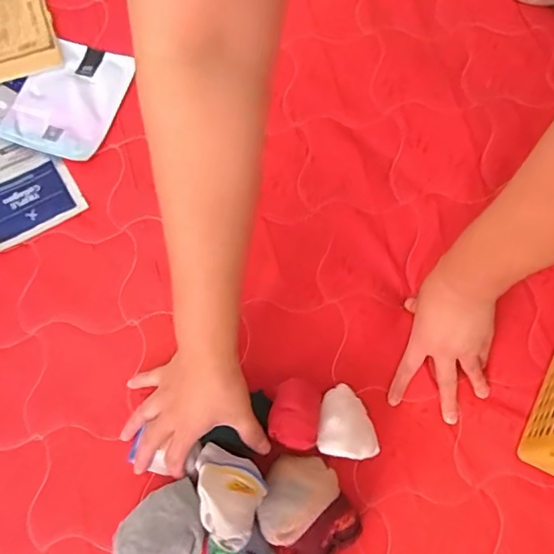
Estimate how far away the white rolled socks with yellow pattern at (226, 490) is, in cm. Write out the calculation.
Edge pixels: (230, 453), (230, 551)
Physical size ≈ 8.8 cm
Size in the image = 551 - 453 = 98 px
Focal length ≈ 520 px
Distance from the camera = focal length · physical size / size in the image = 520 · 8.8 / 98 = 46.7 cm
